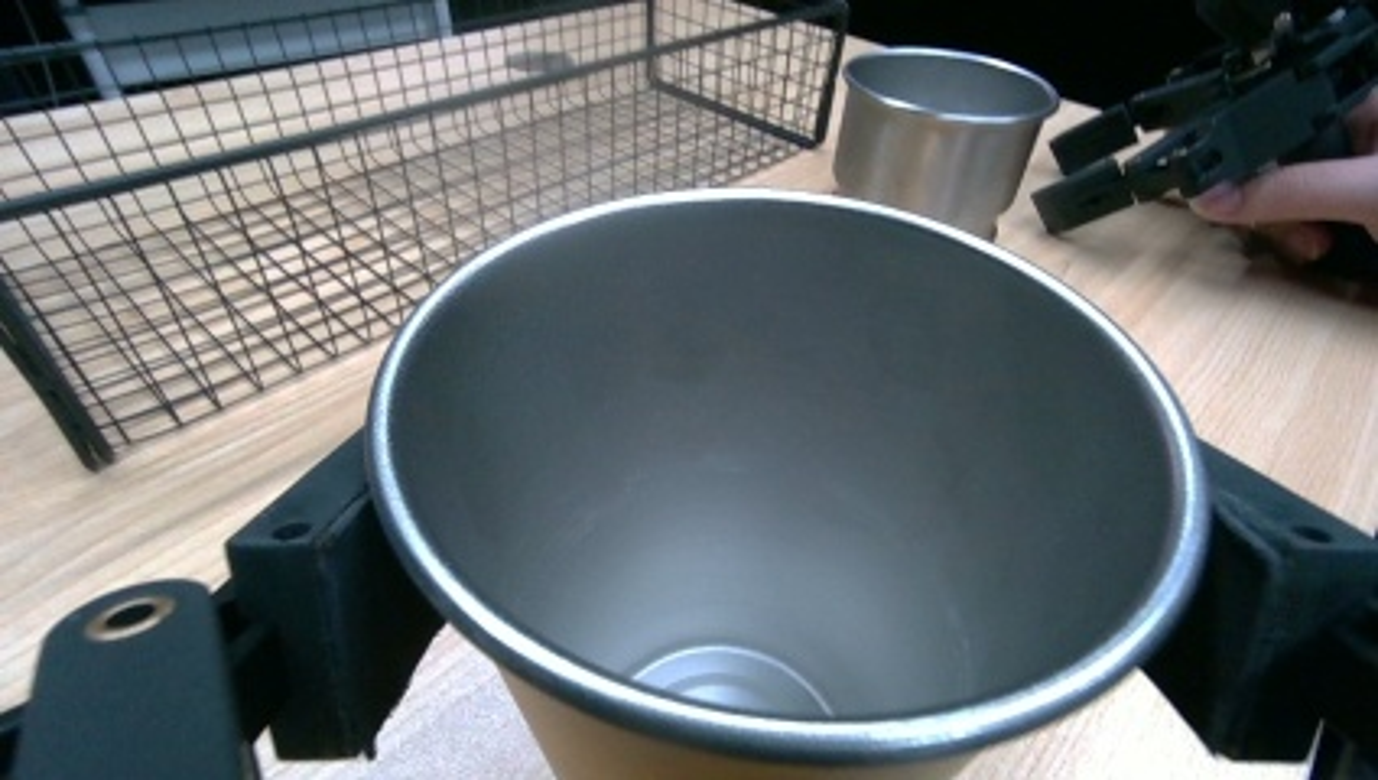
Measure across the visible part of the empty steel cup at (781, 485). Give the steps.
Physical span ~ 7.0 cm
Endpoints: (375, 485), (1200, 485)
Apparent span = 1200 - 375 = 825 px
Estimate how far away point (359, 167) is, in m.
0.365
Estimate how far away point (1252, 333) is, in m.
0.299
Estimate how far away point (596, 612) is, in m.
0.134
